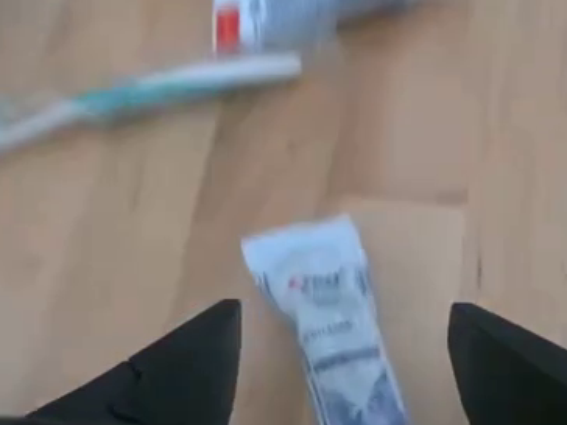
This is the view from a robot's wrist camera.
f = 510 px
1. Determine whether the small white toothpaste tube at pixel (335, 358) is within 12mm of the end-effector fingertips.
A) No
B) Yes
A
